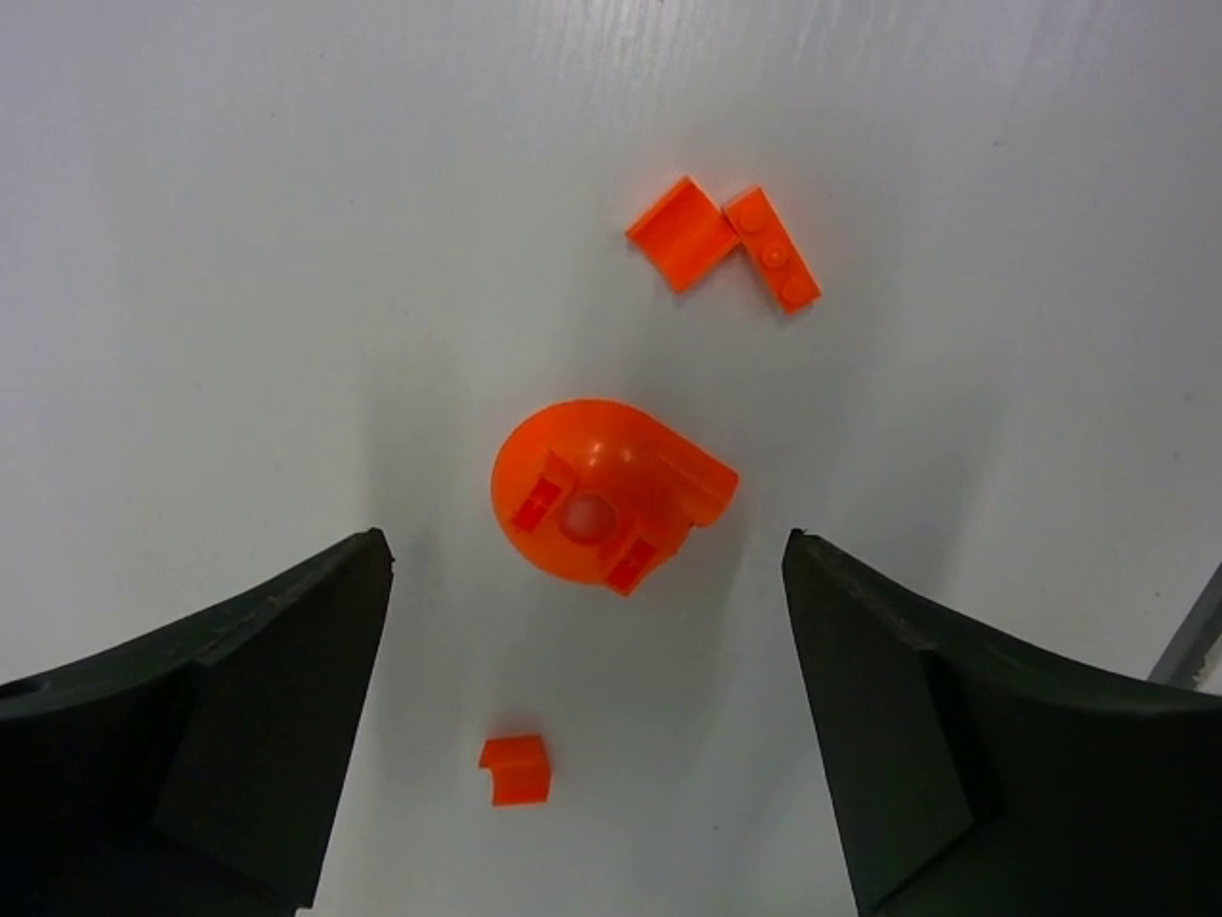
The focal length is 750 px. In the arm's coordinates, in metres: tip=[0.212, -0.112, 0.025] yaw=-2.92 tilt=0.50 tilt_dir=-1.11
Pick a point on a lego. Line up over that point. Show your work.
Lego: pixel (600, 491)
Where the gripper would land: (595, 518)
Gap right in the image: about 0.001 m
Gap up in the image: about 0.006 m
Image right, in the arm's axes = (cos(yaw), sin(yaw)) = (cos(-2.92), sin(-2.92)) = (-0.976, -0.220)
Image up, in the arm's axes = (-sin(yaw), cos(yaw)) = (0.220, -0.976)
Move = gap right * image right + gap up * image up = 0.001 * (-0.976, -0.220) + 0.006 * (0.220, -0.976) = (0.000, -0.006) m
Target = tip + move = (0.212, -0.112) + (0.000, -0.006) = (0.212, -0.118) m
Distance to move = sqrt(0.000^2 + (-0.006)^2) = 0.006 m
Lined up to begin with (within 0.02 m)? 0.006 < 0.02, so yes
